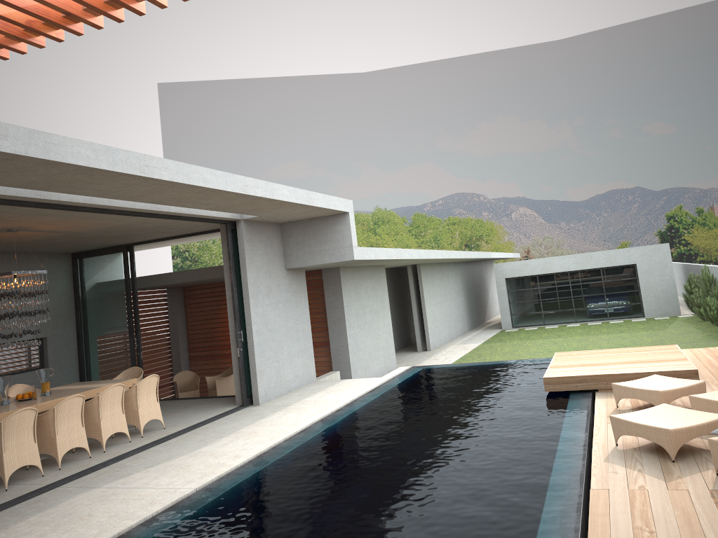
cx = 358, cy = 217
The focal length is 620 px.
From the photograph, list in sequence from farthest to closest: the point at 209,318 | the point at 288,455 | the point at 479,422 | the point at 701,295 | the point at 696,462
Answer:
1. the point at 701,295
2. the point at 209,318
3. the point at 479,422
4. the point at 288,455
5. the point at 696,462

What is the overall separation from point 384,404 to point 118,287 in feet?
21.6

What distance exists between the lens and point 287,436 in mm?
8169

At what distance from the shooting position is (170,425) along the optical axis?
972cm

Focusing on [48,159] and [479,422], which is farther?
[479,422]

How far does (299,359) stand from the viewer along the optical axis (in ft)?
40.4

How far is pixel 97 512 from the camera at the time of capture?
5.95 m

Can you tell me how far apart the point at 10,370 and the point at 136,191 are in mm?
6910

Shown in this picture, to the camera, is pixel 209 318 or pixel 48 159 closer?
pixel 48 159

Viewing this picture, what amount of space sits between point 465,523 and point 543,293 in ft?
72.6

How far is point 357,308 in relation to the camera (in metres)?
15.5

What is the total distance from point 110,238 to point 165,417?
3.50 meters

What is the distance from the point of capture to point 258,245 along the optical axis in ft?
37.7

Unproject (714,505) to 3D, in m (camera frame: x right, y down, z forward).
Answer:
(2.56, 2.08, 4.47)

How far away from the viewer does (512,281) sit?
26.2m

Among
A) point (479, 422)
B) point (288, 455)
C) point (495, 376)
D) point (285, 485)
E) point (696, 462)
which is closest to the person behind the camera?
point (696, 462)

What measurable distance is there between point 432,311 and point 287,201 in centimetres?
1350

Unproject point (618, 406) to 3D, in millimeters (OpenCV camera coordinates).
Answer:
(3205, 2348, 7665)

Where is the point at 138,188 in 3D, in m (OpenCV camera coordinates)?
(-2.55, -0.34, 7.17)

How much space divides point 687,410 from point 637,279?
19898 mm

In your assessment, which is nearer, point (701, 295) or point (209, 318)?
point (209, 318)

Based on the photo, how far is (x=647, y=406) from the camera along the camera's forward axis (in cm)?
753

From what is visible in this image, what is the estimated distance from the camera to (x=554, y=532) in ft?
14.2
